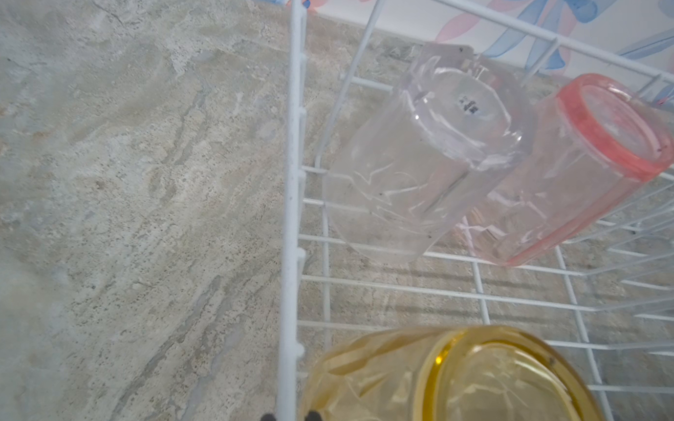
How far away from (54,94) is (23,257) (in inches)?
4.42

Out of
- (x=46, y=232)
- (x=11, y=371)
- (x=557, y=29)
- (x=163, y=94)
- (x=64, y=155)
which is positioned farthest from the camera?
(x=557, y=29)

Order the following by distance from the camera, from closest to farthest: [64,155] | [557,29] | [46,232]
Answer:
[46,232] < [64,155] < [557,29]

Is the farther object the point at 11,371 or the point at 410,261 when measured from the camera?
the point at 410,261

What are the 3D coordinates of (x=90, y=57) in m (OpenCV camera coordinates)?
(-0.183, -0.106, 0.229)

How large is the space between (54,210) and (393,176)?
0.195 m

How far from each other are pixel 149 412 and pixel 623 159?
26.4 cm

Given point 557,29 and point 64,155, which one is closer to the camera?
point 64,155

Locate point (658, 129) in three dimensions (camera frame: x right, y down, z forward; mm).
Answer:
(165, -38, 205)

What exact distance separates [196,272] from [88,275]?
2.34 inches

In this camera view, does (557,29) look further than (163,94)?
Yes

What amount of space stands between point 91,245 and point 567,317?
0.352 m

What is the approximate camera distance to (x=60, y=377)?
5.49 inches

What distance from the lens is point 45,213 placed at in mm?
170

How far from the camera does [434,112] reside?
6.22 inches

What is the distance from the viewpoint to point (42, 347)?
14.2cm

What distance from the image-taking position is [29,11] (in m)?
0.226

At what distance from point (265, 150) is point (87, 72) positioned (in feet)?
0.450

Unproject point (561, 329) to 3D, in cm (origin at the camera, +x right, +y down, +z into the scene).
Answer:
(17.4, 9.0, 28.1)

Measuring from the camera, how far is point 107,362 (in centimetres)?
15.0

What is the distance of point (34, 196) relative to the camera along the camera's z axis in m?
0.172

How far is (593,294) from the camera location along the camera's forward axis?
1.027 ft

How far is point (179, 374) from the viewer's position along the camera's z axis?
0.529ft
